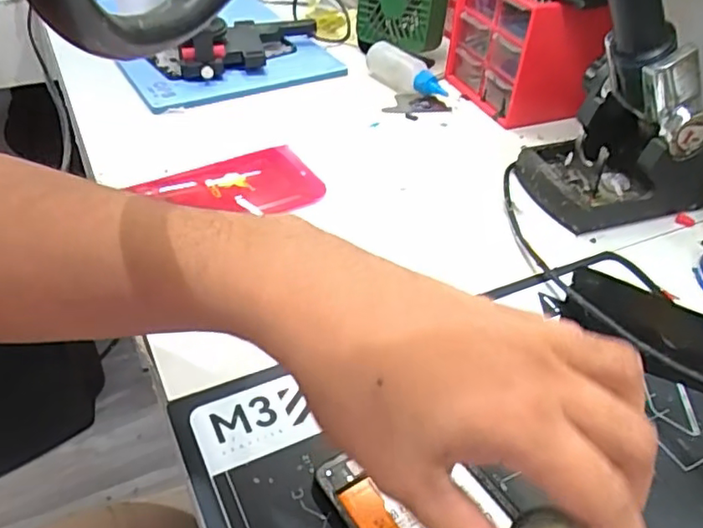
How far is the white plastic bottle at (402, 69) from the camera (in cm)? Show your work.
Edge pixels: (366, 53), (448, 96)
Real span ≈ 10.0 cm
Apparent span = √((448 - 366)² + (96 - 53)²) = 93 px
Focal length ≈ 600 px
Depth = focal length × real span / apparent span = 600 × 10.0 / 93 = 64.5 cm
